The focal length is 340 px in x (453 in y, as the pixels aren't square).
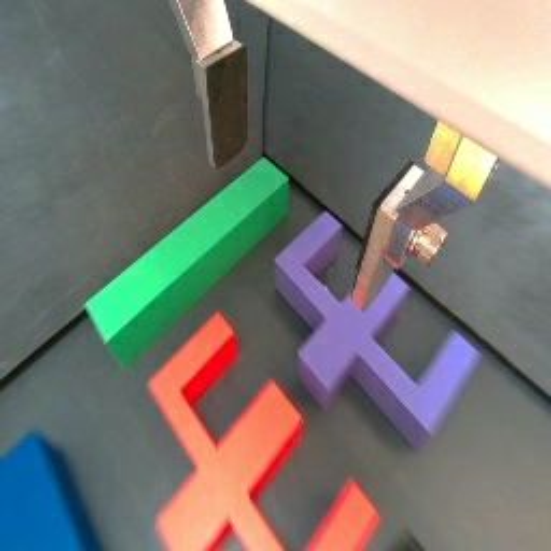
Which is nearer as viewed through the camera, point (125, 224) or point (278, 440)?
point (278, 440)

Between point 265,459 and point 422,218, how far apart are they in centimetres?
15.7

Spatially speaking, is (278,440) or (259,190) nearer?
(278,440)

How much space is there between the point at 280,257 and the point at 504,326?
18.7 centimetres

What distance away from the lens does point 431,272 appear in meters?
0.300

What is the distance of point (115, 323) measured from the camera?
0.260 m

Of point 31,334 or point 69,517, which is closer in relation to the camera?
point 69,517

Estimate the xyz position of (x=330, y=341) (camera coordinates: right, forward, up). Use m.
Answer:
(0.047, 0.256, -0.036)

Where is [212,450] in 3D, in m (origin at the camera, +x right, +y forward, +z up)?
(-0.037, 0.221, -0.085)

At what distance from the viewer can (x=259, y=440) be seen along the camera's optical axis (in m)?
0.223

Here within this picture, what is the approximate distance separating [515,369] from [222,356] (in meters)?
0.239

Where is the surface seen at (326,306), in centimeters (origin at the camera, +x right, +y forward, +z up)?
(4.6, 27.1, -1.7)

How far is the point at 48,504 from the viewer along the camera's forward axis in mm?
201

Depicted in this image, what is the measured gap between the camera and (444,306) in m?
0.302

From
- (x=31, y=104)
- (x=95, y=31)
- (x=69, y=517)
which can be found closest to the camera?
(x=69, y=517)

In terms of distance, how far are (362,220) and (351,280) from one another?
0.049m

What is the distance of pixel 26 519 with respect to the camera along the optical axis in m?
0.197

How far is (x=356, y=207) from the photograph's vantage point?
338mm

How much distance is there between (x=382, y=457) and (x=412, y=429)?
2.7 centimetres

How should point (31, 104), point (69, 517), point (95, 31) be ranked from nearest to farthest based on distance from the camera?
point (69, 517) < point (31, 104) < point (95, 31)

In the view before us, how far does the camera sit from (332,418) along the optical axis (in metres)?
0.259

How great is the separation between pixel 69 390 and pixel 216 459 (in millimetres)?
142

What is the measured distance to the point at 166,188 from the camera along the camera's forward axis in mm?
336
